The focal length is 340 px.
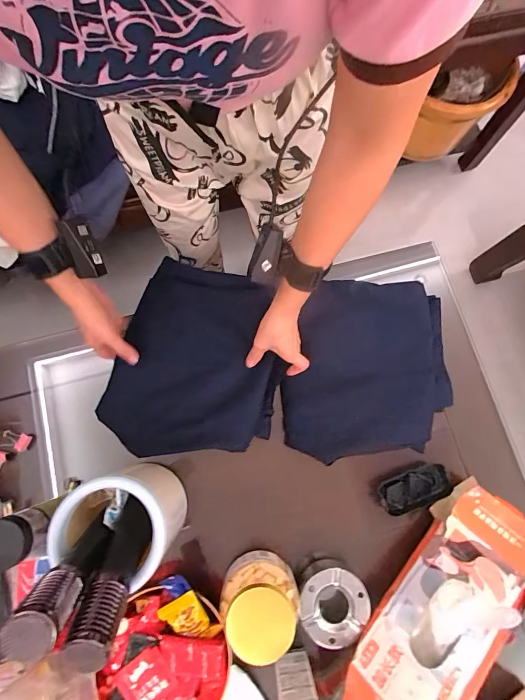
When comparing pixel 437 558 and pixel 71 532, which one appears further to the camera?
pixel 437 558

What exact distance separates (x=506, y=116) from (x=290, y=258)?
122.1 centimetres

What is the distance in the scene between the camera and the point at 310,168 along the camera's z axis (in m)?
0.532

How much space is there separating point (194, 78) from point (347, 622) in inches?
24.56

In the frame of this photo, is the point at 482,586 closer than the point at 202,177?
Yes

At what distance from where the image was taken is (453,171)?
1419 mm

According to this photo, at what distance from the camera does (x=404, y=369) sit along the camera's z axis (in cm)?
53.5

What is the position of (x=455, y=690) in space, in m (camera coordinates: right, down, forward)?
(0.239, 0.422, 0.422)

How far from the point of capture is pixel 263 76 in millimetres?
229

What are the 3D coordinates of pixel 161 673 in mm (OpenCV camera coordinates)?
(-127, 410, 431)

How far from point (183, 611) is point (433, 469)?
41.0 centimetres

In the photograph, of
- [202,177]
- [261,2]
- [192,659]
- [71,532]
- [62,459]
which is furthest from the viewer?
[62,459]

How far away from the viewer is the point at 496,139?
1.206 meters

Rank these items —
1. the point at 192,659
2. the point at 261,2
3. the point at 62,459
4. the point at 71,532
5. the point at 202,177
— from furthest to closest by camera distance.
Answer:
the point at 62,459 > the point at 202,177 > the point at 192,659 > the point at 71,532 > the point at 261,2

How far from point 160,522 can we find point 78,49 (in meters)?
0.423

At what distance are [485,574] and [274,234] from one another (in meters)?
0.522

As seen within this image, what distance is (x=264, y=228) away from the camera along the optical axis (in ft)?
1.284

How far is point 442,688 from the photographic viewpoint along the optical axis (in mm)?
418

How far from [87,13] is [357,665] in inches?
26.48

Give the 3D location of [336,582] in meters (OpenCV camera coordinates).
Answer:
(0.103, 0.323, 0.473)

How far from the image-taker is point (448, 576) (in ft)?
1.511

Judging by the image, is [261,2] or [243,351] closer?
[261,2]

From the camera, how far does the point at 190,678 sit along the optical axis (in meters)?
0.438
